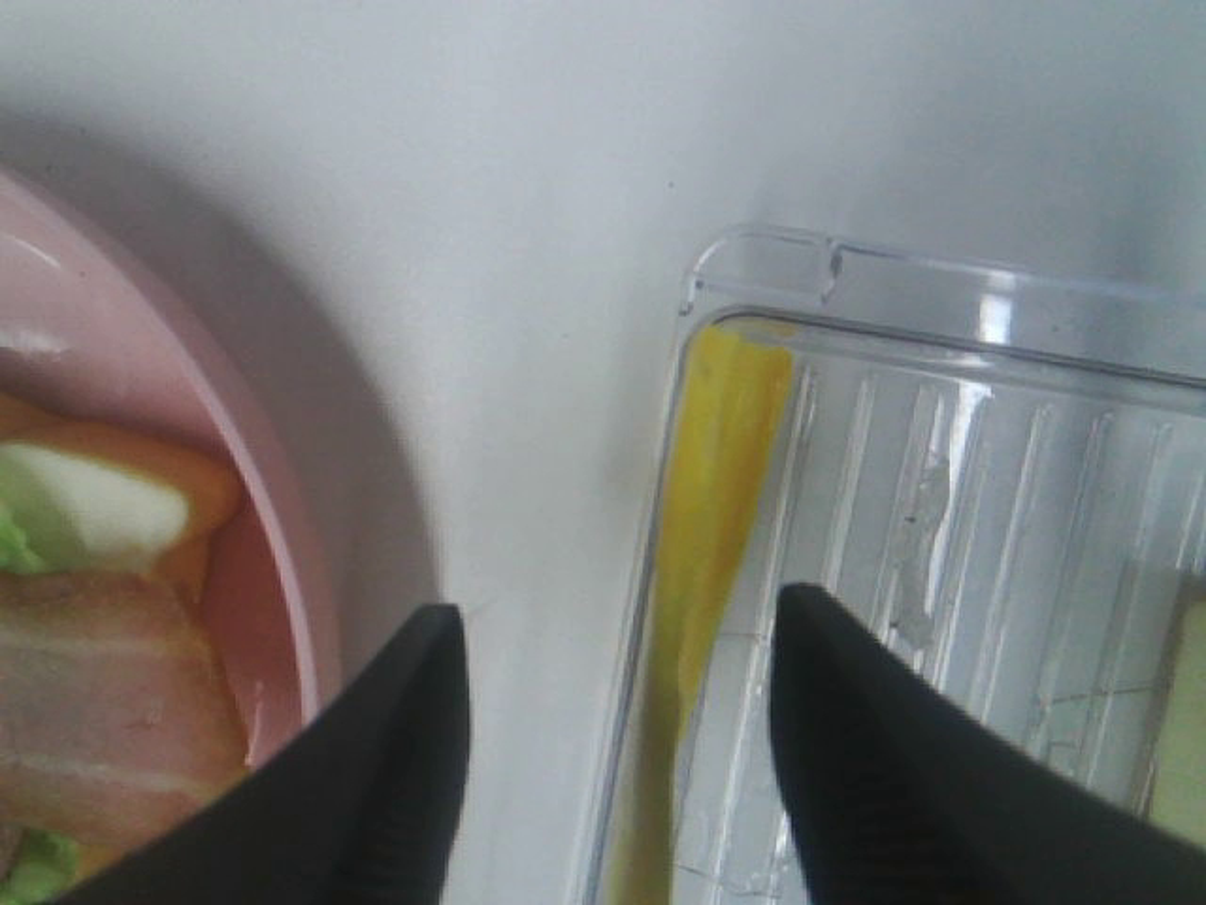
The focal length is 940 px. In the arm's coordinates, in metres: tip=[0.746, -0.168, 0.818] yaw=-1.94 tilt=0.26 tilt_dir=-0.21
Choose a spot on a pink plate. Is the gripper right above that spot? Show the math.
Pink plate: pixel (98, 344)
Spot straight below the gripper: (610, 537)
Gap right in the picture ≈ -0.096 m
Gap up in the picture ≈ 0.037 m
Picture right, in the arm's axes = (cos(yaw), sin(yaw)) = (cos(-1.94), sin(-1.94)) = (-0.361, -0.933)
Picture up, in the arm's axes = (-sin(yaw), cos(yaw)) = (0.933, -0.361)
Move = gap right × picture right + gap up × picture up = -0.096 × (-0.361, -0.933) + 0.037 × (0.933, -0.361) = (0.069, 0.076) m
Target = tip + move = (0.746, -0.168) + (0.069, 0.076) = (0.815, -0.092) m
Distance to move = √(0.069² + 0.076²) = 0.103 m
Lined up (within 0.02 m)? 0.103 ≥ 0.02, so no
